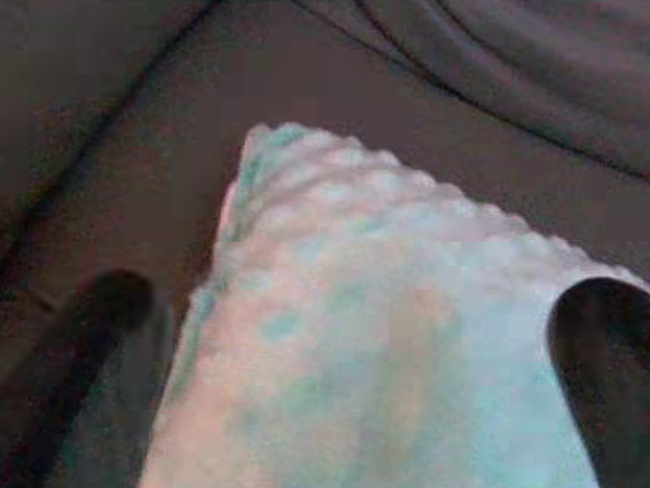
Q1. What's the length of the vector from the spot at pixel <182, 271> to the spot at pixel <391, 50>, in inches? Format: JSON
A1. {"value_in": 8.2}

Q2. Which object, the spot at pixel <610, 323> or the spot at pixel <391, 50>, has more distance to the camera? Format: JSON
A2. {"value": "spot at pixel <391, 50>"}

Q3. How far is the spot at pixel <595, 192> from the spot at pixel <610, 323>, in inches? Format: JSON
A3. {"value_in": 12.1}

